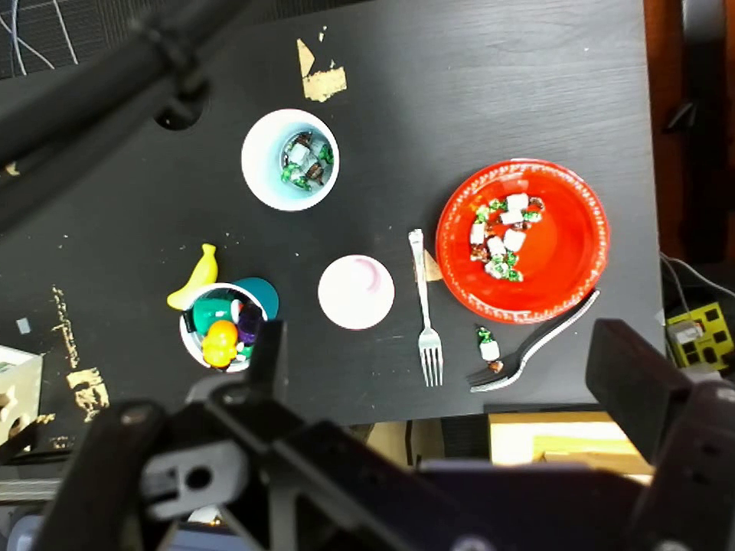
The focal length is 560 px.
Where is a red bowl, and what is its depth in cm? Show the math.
Location: (568, 242)
Opposite edges: (441, 270), (603, 212)
Apparent span = sqrt((603 - 441)^2 + (270 - 212)^2) = 172 px
Actual span ≈ 17.6 cm
Distance = focal length * actual span / apparent span = 560 * 17.6 / 172 = 57.3 cm
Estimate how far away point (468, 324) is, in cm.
68.0
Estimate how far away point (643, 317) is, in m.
0.651
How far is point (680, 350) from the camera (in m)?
1.309
